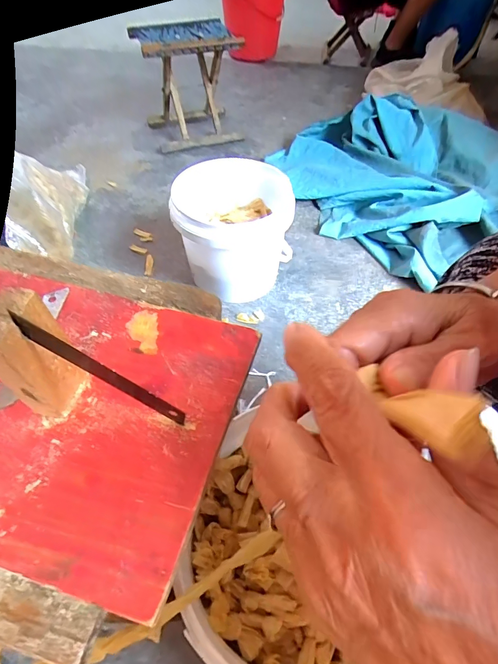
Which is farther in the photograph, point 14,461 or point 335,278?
point 335,278

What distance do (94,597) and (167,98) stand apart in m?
1.361

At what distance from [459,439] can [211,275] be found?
723mm

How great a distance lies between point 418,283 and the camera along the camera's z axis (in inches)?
35.55

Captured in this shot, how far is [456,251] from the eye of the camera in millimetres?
977

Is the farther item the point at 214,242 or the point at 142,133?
the point at 142,133

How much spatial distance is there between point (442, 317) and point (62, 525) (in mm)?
205

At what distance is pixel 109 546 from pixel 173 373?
9.7cm

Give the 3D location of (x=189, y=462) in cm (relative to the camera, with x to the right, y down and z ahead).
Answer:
(-3.2, 7.0, 20.1)

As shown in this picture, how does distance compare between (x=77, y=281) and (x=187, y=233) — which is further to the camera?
(x=187, y=233)

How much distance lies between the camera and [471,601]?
8.9cm

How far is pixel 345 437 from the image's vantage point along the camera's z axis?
114 mm

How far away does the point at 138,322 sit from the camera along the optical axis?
0.852ft

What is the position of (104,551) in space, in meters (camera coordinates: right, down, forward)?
(-0.068, 0.104, 0.176)

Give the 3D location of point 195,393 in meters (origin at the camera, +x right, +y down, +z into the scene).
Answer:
(-0.032, 0.037, 0.226)

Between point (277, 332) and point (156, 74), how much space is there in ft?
4.352

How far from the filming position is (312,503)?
115mm

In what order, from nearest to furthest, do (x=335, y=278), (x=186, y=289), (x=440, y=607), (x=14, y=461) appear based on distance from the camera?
(x=440, y=607), (x=14, y=461), (x=186, y=289), (x=335, y=278)

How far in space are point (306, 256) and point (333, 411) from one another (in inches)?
34.41

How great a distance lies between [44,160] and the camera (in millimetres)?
1252

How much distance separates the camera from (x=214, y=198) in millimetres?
894

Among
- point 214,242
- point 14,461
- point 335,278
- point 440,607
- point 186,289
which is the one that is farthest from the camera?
point 335,278

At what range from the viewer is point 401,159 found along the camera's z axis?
3.685 feet
